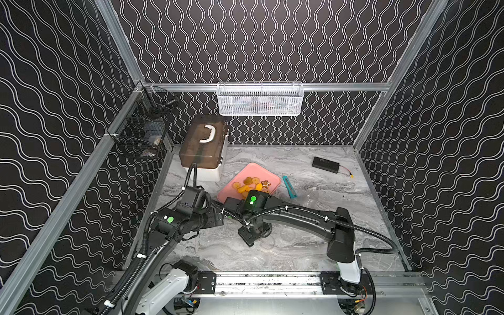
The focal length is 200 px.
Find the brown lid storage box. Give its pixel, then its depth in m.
(204, 142), 0.963 m
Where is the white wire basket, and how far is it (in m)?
(252, 96), 0.608 m
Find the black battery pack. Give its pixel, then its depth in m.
(320, 163), 1.120 m
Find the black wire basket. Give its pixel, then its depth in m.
(140, 127), 0.956 m
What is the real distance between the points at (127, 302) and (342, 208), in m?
0.516
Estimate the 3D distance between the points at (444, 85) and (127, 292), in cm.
109.9
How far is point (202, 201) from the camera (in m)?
0.583
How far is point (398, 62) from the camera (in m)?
0.871
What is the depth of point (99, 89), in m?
0.690
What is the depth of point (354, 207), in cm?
96.2
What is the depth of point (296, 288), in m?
0.752
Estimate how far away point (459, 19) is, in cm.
64.0
